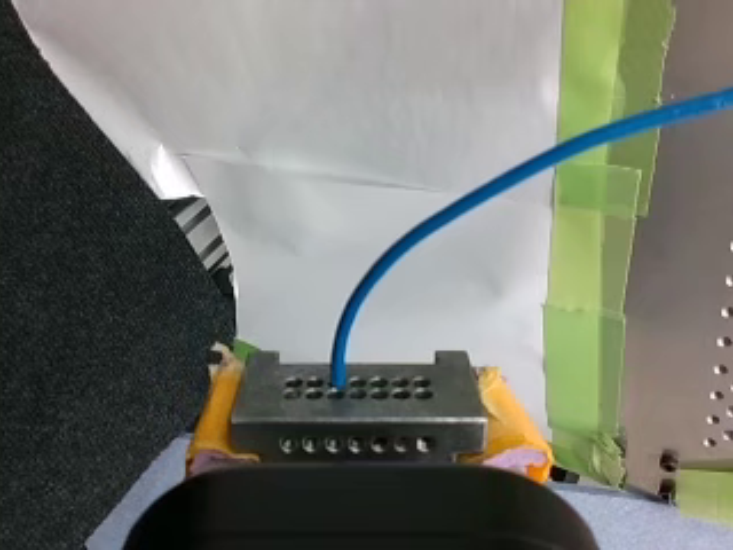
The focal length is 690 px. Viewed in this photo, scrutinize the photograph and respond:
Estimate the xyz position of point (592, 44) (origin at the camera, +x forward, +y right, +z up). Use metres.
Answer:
(0.293, 0.093, 0.095)

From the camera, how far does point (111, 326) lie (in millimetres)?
477

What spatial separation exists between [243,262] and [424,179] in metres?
0.20

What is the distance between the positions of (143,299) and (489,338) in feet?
0.82

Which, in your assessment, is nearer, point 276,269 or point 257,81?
point 257,81

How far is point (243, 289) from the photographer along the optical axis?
55.0 cm

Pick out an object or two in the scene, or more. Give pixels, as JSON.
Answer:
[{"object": "blue cable", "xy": [452, 207]}]

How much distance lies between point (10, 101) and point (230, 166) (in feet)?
0.48

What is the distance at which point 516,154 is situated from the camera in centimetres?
34.2

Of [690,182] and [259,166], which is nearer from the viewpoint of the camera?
[690,182]

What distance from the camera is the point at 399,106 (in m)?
0.36

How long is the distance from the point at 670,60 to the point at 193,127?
298 mm

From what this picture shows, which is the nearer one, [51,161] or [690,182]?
[690,182]

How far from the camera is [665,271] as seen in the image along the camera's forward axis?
13.60 inches

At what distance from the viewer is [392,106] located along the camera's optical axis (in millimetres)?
363

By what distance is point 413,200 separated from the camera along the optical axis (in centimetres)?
39.4

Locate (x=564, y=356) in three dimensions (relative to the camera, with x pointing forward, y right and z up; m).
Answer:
(0.411, 0.117, -0.048)

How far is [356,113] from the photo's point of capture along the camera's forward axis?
0.38m
